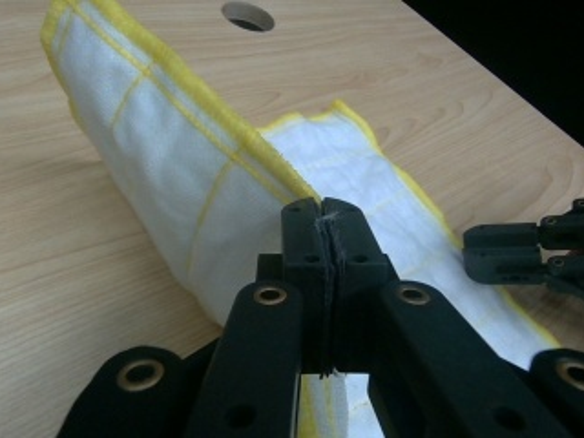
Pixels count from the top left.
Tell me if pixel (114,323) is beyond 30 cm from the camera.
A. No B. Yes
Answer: A
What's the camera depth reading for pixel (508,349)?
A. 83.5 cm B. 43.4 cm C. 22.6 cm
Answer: C
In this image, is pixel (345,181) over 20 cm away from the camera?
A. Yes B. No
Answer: A
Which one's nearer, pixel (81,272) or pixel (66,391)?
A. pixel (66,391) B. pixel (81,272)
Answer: A
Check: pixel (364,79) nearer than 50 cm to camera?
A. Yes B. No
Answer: A
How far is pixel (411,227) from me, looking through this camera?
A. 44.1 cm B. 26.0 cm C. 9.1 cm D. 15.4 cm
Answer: B
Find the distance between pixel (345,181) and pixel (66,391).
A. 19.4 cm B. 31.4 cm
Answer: A
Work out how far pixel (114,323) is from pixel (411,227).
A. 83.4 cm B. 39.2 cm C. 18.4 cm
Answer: C
